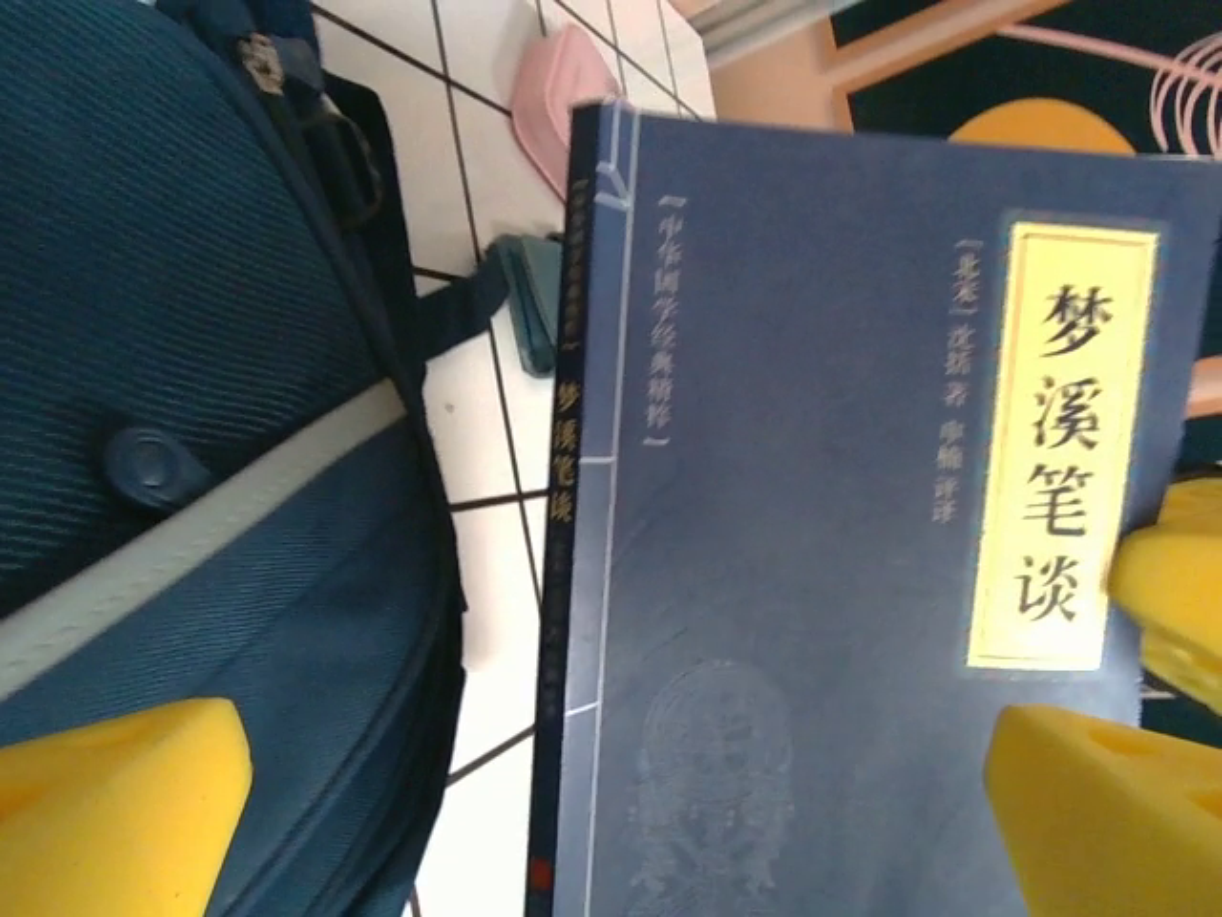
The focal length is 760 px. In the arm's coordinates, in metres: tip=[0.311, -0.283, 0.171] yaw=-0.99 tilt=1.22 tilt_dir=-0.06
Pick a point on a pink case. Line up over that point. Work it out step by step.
Pink case: pixel (562, 75)
Where the gripper would land: (221, 747)
Error right in the picture ≈ 0.146 m
Error up in the picture ≈ 0.335 m
Picture right, in the arm's axes = (cos(yaw), sin(yaw)) = (cos(-0.99), sin(-0.99)) = (0.549, -0.836)
Picture up, in the arm's axes = (-sin(yaw), cos(yaw)) = (0.836, 0.549)
Move = error right * picture right + error up * picture up = 0.146 * (0.549, -0.836) + 0.335 * (0.836, 0.549) = (0.360, 0.062) m
Target = tip + move = (0.311, -0.283) + (0.360, 0.062) = (0.671, -0.221) m
Length of the move = sqrt(0.360^2 + 0.062^2) = 0.365 m
Lined up already (within 0.02 m)? 0.365 >= 0.02, so no
